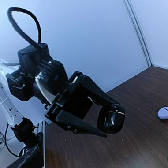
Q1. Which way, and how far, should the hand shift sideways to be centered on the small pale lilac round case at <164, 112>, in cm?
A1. Should be 19.3 centimeters to the right.

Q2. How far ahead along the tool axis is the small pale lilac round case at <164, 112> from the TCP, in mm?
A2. Close to 304 millimeters.

